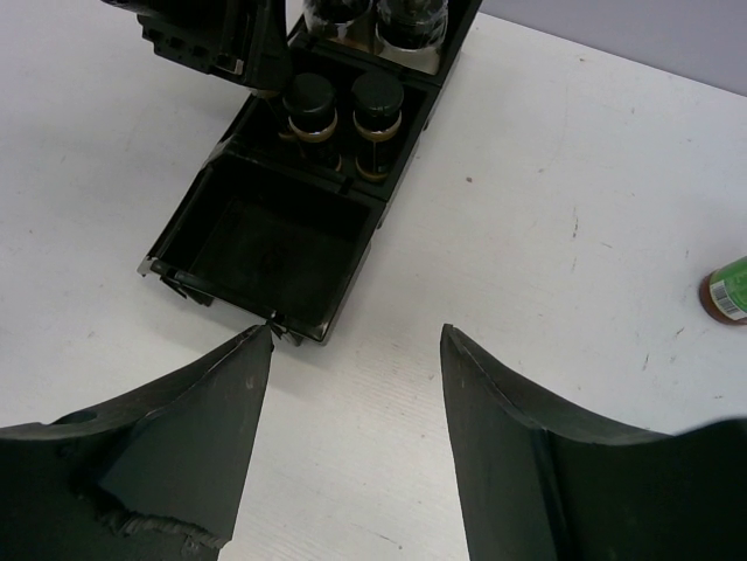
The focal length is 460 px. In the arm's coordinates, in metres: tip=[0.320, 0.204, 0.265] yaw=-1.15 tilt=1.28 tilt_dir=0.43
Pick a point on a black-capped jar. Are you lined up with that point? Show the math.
Black-capped jar: at (377, 90)
Where the gripper would land, going straight down: (369, 420)
Gap right in the image ≈ 0.005 m
Gap up in the image ≈ 0.232 m
Image right, in the arm's axes = (cos(yaw), sin(yaw)) = (cos(-1.15), sin(-1.15)) = (0.408, -0.913)
Image up, in the arm's axes = (-sin(yaw), cos(yaw)) = (0.913, 0.408)
Move = gap right × image right + gap up × image up = 0.005 × (0.408, -0.913) + 0.232 × (0.913, 0.408) = (0.214, 0.090) m
Target = tip + move = (0.320, 0.204) + (0.214, 0.090) = (0.534, 0.294) m
Distance to move = √(0.214² + 0.090²) = 0.232 m
Lined up (within 0.02 m)? 0.232 ≥ 0.02, so no
